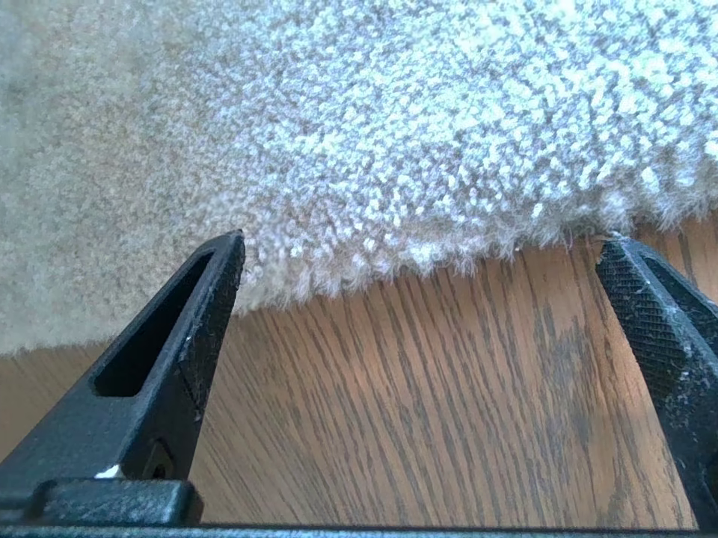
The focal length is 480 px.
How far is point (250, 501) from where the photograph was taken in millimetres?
238

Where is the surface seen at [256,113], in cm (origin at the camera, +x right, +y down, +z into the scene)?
(-2.8, -4.3, 13.6)

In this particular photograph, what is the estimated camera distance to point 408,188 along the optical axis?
125 millimetres

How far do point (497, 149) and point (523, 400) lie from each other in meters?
0.08

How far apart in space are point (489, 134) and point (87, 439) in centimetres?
9.7

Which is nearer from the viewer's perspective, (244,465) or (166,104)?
(166,104)

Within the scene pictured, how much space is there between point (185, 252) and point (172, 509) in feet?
0.38

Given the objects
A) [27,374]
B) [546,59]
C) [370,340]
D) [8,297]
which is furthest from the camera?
[27,374]

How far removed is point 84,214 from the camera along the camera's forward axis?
0.583 feet

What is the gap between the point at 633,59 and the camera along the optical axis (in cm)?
9.3

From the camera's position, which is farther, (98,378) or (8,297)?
(8,297)

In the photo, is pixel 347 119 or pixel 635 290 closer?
pixel 635 290

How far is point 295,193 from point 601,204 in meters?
0.08

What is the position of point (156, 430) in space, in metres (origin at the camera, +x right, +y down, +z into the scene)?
(-0.030, 0.024, 0.074)

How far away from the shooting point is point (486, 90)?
108mm

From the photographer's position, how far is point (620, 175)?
10.3 centimetres

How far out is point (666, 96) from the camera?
9.2 cm

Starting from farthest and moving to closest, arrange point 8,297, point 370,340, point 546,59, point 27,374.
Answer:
point 27,374, point 8,297, point 370,340, point 546,59

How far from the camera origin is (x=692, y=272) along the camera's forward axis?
113 millimetres

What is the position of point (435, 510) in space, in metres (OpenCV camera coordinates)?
(0.031, 0.096, 0.188)

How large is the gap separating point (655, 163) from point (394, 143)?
5.9cm

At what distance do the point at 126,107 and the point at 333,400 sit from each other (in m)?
0.12

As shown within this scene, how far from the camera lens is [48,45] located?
161 millimetres
